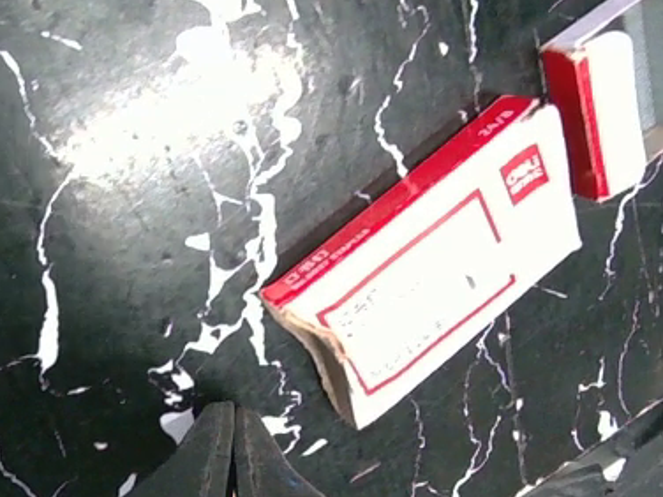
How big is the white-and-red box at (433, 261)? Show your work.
Real span ≈ 6.7 cm
Opposite edges: (314, 359), (565, 155)
Apparent span = √((565 - 314)² + (359 - 155)²) = 323 px
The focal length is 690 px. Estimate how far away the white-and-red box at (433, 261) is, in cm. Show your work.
Depth = focal length · real span / apparent span = 690 · 6.7 / 323 = 14.3 cm
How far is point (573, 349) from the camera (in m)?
0.193
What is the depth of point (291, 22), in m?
0.121
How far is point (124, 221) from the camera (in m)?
0.124
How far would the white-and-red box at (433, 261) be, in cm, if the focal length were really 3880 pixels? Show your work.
Depth = focal length · real span / apparent span = 3880 · 6.7 / 323 = 80.5 cm
